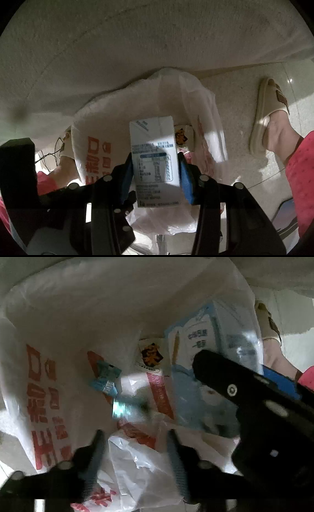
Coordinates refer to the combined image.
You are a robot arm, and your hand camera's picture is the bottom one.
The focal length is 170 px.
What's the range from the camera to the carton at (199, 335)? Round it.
10 cm

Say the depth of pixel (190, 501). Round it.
6 cm

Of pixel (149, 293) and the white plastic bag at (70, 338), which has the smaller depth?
Pixel (149, 293)

